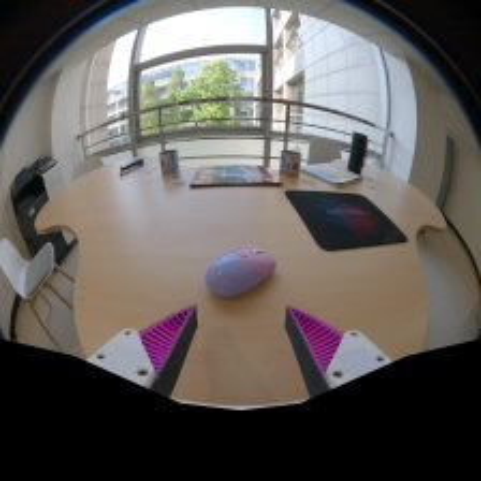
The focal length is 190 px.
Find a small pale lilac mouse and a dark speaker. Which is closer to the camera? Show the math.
Small pale lilac mouse: pixel (239, 269), depth ~ 23.0 cm
Dark speaker: pixel (359, 142), depth ~ 65.3 cm
Depths: 23.0 < 65.3
Answer: small pale lilac mouse
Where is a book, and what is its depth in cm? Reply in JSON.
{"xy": [338, 177], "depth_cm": 62.0}
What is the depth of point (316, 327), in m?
0.109
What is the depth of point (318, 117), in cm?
156.3
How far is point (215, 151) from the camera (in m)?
1.846
